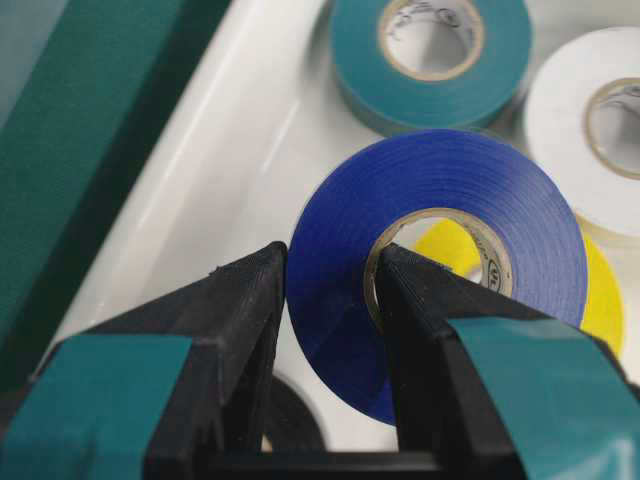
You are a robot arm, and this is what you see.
Which is at less depth: the spot at pixel (139, 378) or the spot at pixel (400, 24)? Reply in plain English.
The closer one is the spot at pixel (139, 378).
Which is at less depth: the spot at pixel (109, 52) or the spot at pixel (417, 211)? Reply in plain English.
The spot at pixel (417, 211) is the nearer one.
Depth of the spot at pixel (554, 386) from the viewer, in cm? Reply in plain English.
The spot at pixel (554, 386) sits about 7.0 cm away.
i need the depth for the spot at pixel (175, 34)
Use cm. Reply in plain English.
It's roughly 25.1 cm from the lens.
What distance separates the spot at pixel (163, 46) from the camera, in cm? Reply in plain English.
25.0 cm, roughly.
How much is the distance from the spot at pixel (163, 46) to the spot at pixel (417, 211), in cm? Reply in plain English.
Roughly 15.7 cm in a straight line.
